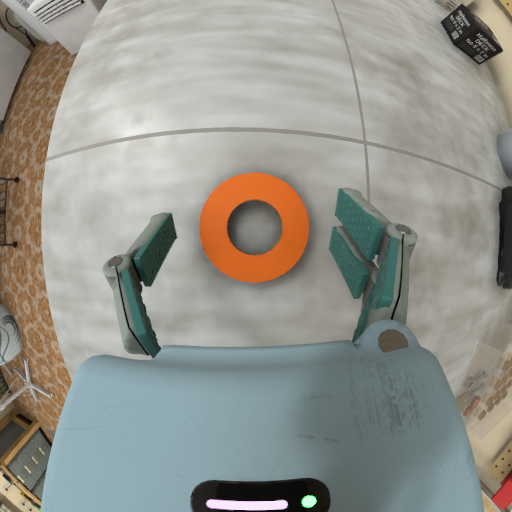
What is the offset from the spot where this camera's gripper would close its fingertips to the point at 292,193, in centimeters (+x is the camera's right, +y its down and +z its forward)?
(2.7, -2.9, 2.8)

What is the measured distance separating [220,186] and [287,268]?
0.251 ft

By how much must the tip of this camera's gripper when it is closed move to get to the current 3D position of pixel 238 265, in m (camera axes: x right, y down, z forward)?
(-0.011, 0.023, 0.031)

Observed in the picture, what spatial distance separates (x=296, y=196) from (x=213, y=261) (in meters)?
0.076

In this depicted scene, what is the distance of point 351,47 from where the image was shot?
0.503ft

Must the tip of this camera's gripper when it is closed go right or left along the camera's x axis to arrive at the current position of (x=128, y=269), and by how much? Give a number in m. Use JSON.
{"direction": "left", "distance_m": 0.055}

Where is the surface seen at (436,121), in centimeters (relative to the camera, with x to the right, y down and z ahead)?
(21.0, -15.6, 16.8)

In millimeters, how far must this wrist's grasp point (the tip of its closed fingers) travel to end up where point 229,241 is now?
35

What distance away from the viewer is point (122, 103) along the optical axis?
0.149m

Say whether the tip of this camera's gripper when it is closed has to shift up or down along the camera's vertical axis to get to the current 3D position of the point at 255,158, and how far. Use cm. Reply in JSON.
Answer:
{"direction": "up", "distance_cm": 5.9}

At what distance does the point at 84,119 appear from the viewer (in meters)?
0.147

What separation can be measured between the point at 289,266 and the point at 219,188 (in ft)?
0.248

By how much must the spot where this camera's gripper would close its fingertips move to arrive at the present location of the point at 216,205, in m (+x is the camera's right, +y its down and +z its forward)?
(-0.027, -0.019, 0.025)

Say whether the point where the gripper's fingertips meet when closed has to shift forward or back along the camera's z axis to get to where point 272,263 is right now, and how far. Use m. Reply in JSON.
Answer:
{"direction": "forward", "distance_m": 0.033}

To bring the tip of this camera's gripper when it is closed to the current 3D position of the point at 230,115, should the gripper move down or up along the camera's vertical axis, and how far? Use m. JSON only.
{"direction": "up", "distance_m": 0.098}

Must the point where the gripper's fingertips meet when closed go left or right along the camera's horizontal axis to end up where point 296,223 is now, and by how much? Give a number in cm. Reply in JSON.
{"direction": "right", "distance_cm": 3.0}

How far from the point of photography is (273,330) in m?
0.181

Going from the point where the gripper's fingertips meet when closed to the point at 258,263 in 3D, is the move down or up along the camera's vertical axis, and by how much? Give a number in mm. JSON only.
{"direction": "down", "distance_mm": 22}

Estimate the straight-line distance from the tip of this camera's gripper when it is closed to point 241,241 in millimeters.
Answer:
43

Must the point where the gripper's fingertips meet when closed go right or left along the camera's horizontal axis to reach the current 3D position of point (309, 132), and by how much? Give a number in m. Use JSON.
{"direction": "right", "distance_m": 0.045}
